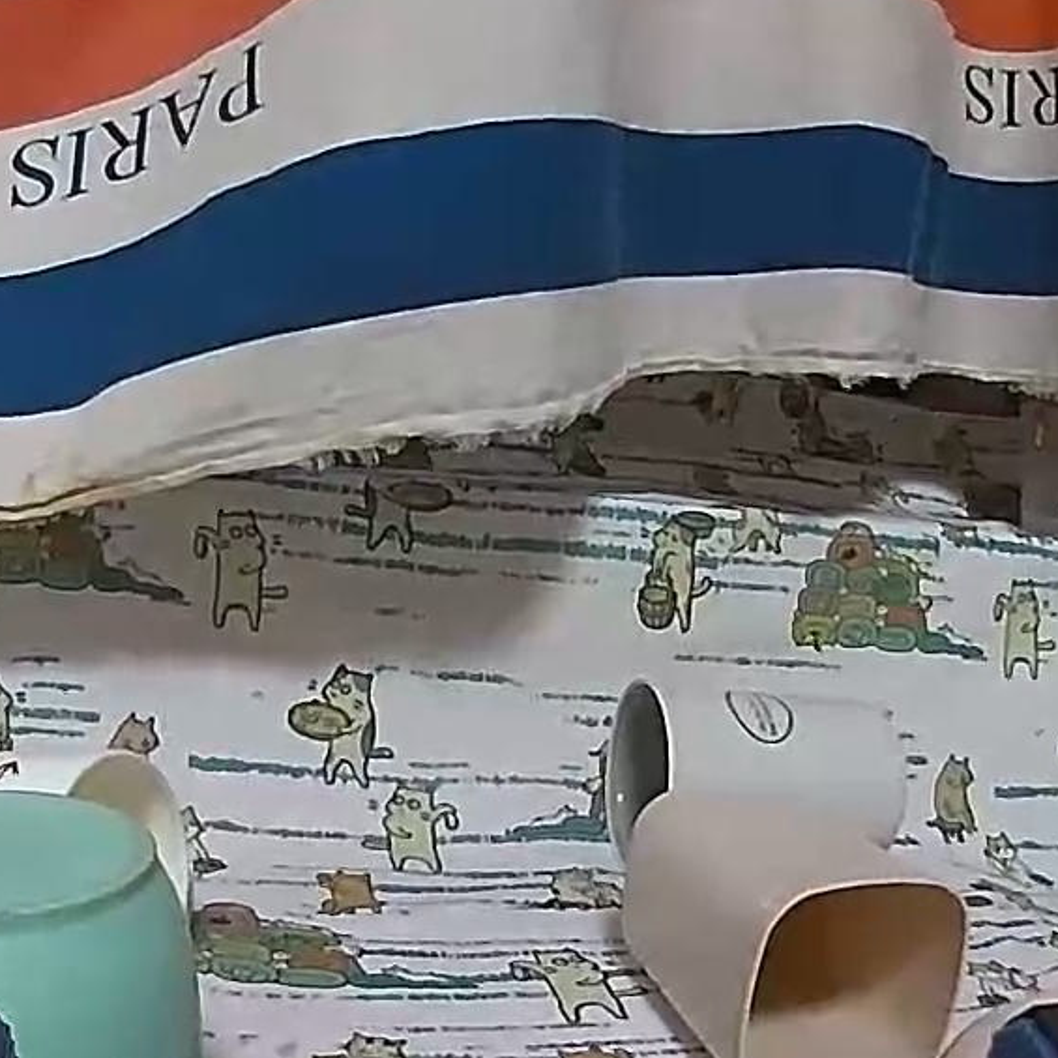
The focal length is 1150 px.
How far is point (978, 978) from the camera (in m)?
0.384
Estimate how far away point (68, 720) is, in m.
0.471
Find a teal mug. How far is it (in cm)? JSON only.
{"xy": [34, 907], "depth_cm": 19.0}
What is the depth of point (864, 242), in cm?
44.7
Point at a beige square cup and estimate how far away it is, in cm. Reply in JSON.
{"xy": [815, 957], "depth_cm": 35.2}
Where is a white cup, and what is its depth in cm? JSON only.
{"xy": [680, 736], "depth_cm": 44.1}
